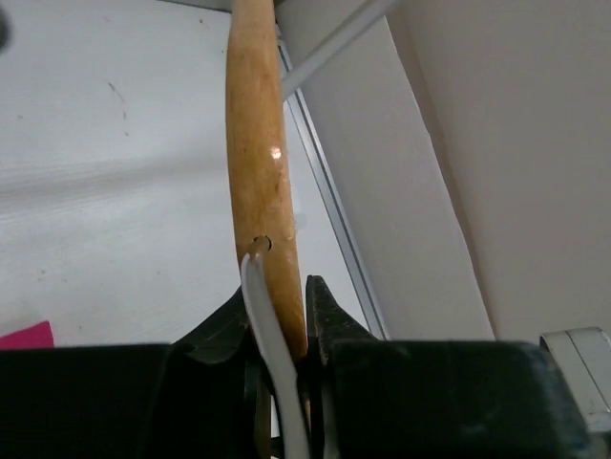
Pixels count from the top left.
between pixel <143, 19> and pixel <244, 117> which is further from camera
That's pixel <143, 19>.
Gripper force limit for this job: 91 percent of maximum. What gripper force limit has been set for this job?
91 percent of maximum
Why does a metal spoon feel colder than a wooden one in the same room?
Metal conducts heat away from your hand faster than wood does.
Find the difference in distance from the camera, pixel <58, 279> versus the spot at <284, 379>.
Estimated 25.4 centimeters.
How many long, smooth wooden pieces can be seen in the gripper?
One
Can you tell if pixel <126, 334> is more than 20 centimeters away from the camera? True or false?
True.
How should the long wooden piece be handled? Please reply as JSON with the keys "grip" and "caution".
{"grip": "hold it firmly around the wood", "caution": "avoid knocking it against the wall or pulling on the pale piece near its hole"}
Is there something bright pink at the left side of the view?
Yes, there is
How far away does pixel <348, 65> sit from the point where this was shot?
Depth: 60.4 centimeters.
